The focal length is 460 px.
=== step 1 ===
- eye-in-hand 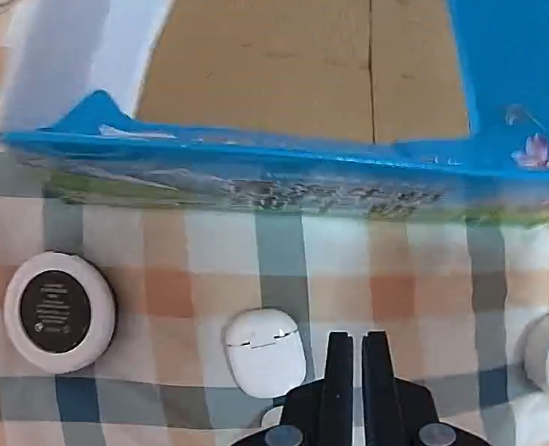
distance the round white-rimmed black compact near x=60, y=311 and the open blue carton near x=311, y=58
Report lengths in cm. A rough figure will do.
The distance is about 24 centimeters.

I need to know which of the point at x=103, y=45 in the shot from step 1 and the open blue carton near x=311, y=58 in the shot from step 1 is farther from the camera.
The open blue carton near x=311, y=58 in the shot from step 1 sits farther back.

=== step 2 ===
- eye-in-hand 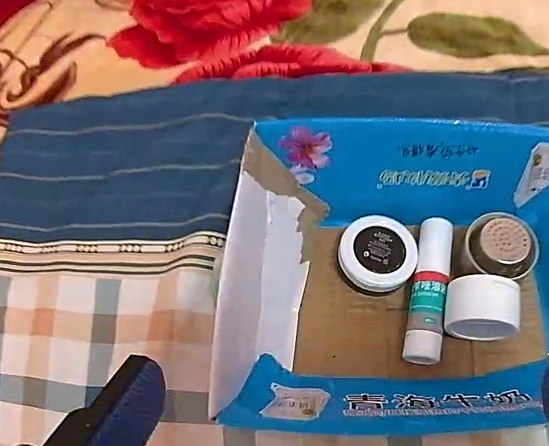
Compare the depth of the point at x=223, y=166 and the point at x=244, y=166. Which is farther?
My answer is the point at x=223, y=166.

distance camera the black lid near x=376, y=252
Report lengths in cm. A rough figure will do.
Estimated at 41 centimeters.

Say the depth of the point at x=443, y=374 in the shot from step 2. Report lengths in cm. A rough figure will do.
37 centimeters or so.

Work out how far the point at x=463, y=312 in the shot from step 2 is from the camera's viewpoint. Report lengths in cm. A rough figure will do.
It's about 34 centimeters away.

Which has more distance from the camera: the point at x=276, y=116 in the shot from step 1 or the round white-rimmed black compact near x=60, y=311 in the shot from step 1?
The point at x=276, y=116 in the shot from step 1 is the more distant one.

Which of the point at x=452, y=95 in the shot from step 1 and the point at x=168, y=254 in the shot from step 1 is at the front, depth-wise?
The point at x=168, y=254 in the shot from step 1 sits closer.

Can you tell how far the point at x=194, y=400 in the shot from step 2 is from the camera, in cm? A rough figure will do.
The depth is 38 centimeters.

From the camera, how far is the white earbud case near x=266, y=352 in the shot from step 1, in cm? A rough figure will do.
It's about 27 centimeters away.

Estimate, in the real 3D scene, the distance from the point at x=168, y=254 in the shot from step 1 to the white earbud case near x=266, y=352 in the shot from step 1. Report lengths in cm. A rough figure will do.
It's about 8 centimeters.

